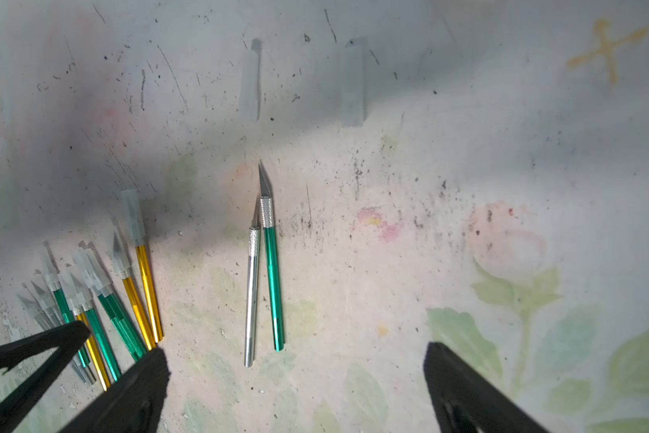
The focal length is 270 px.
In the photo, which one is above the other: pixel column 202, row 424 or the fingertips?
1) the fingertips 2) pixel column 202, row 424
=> 1
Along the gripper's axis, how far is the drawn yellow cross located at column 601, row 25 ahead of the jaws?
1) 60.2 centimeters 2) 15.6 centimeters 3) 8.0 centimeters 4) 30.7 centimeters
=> 3
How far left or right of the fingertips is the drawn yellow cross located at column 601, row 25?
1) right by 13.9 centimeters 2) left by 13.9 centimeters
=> 1
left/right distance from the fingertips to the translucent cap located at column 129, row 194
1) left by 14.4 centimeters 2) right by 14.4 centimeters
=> 1
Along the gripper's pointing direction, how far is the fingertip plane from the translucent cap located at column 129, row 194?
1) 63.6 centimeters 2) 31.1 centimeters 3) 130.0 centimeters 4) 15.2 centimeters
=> 4
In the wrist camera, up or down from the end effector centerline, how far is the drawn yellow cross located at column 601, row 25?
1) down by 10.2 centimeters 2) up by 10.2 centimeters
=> 2
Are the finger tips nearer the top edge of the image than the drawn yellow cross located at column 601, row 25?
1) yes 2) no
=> 2
